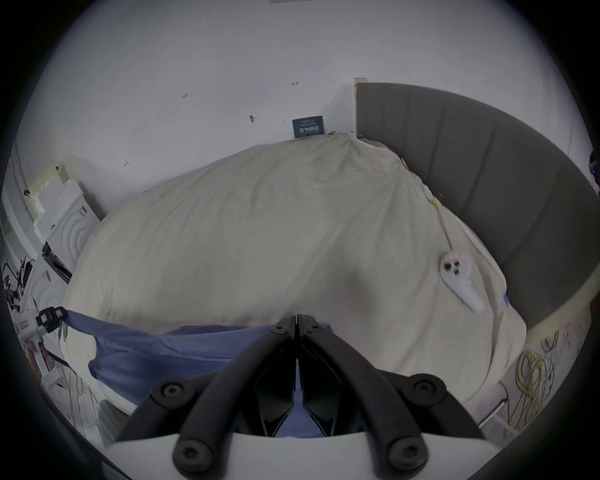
(1) camera to pixel [437, 134] longer than camera to pixel [259, 121]? Return a boolean.
Solution: false
(2) What's the range from the camera to pixel [326, 341]?
Solution: Close to 2.8 inches.
(3) From pixel [412, 302], how far is pixel [437, 134]?
Solution: About 16.5 inches apart.
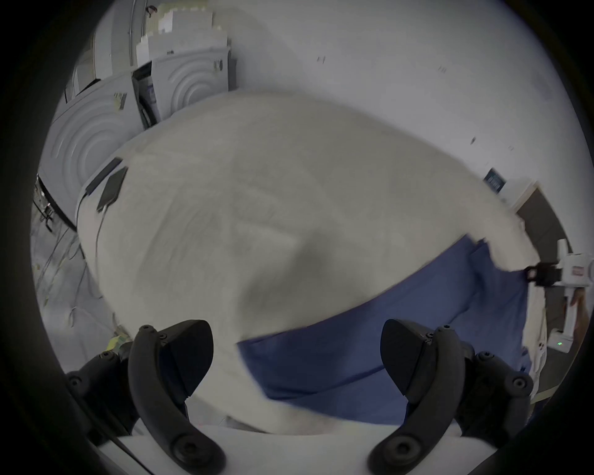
(4) camera to pixel [389, 159] longer than camera to pixel [170, 249]? Return a boolean.
Solution: true
(5) What's the range from the camera to pixel [271, 132]?
Solution: Close to 16.3 inches.
(6) From pixel [170, 249], how far is pixel [271, 132]?
Solution: About 15.0 inches apart.
